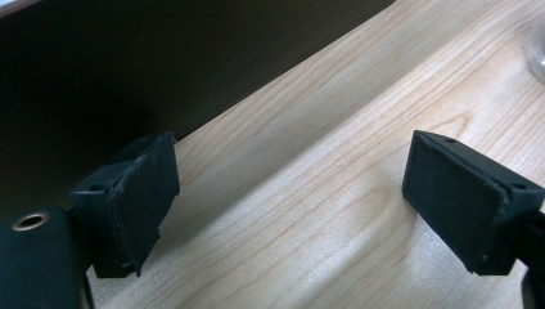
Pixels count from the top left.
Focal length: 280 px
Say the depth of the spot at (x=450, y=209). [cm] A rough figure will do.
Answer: 7 centimeters
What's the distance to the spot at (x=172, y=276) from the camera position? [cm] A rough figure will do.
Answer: 9 centimeters
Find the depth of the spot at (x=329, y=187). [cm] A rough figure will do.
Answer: 10 centimeters
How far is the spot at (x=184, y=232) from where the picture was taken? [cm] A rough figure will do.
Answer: 9 centimeters
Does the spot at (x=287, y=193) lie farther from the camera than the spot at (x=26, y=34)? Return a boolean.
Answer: True
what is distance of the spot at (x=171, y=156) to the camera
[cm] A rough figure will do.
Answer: 9 centimeters
